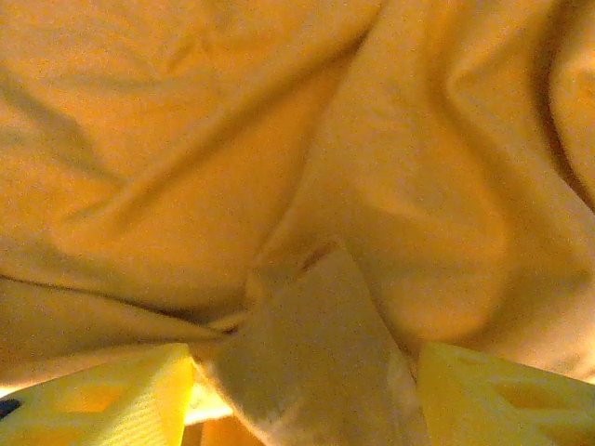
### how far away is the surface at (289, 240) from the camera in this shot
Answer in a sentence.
The estimated depth of the surface at (289, 240) from the camera is 5.6 inches.

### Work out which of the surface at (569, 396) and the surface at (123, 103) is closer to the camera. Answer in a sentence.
Depth-wise, of the surface at (569, 396) and the surface at (123, 103), the nearer is the surface at (569, 396).

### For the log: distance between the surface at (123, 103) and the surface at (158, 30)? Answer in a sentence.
The Euclidean distance from the surface at (123, 103) to the surface at (158, 30) measures 1.3 inches.

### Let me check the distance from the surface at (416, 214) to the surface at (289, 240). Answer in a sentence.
The Euclidean distance from the surface at (416, 214) to the surface at (289, 240) measures 1.9 inches.

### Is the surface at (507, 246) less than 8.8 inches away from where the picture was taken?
Yes

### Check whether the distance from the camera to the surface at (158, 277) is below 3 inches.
No

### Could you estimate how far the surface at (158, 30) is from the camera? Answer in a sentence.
The camera is separated from the surface at (158, 30) by 5.5 inches.

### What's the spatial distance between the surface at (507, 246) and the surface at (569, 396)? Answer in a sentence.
Taking depth into account, the surface at (507, 246) and the surface at (569, 396) are 3.2 inches apart.

